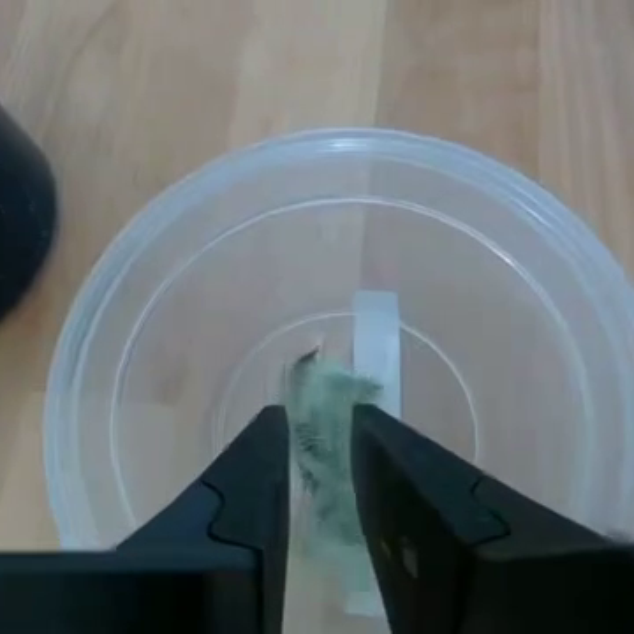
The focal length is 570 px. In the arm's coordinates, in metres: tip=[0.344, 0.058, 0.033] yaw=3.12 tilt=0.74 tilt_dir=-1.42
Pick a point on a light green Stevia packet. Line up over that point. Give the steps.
Light green Stevia packet: pixel (321, 462)
Going straight down, the gripper lands at: (323, 447)
Gap right in the picture ≈ -0.001 m
Gap up in the picture ≈ -0.003 m
Picture right, in the arm's axes = (cos(yaw), sin(yaw)) = (cos(3.12), sin(3.12)) = (-1.000, 0.022)
Picture up, in the arm's axes = (-sin(yaw), cos(yaw)) = (-0.022, -1.000)
Move = gap right × picture right + gap up × picture up = -0.001 × (-1.000, 0.022) + (-0.003) × (-0.022, -1.000) = (0.001, 0.003) m
Goal = tip + move = (0.344, 0.058) + (0.001, 0.003) = (0.345, 0.061) m
Length of the move = √(0.001² + 0.003²) = 0.003 m
Lined up before moving (within 0.02 m)? 0.003 < 0.02, so yes
